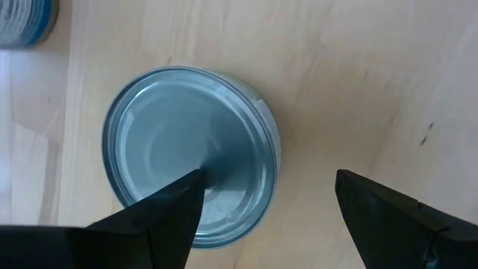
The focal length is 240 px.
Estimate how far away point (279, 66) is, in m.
0.11
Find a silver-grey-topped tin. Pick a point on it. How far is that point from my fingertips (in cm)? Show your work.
Where the fingertips would meet: pixel (263, 179), depth ≈ 11.0 cm
Silver-grey-topped tin: pixel (191, 149), depth ≈ 10.1 cm
Forward = object depth - fingertip depth = 10.1 - 11.0 = -0.9 cm
Right of the fingertips ≈ -3.1 cm
Down from the fingertips ≈ -1.4 cm
Total distance = √(forward² + right² + down²) = √((-0.9)² + (-3.1)² + (-1.4)²) = 3.5 cm
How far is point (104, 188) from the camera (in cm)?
15.1
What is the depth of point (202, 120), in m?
0.10
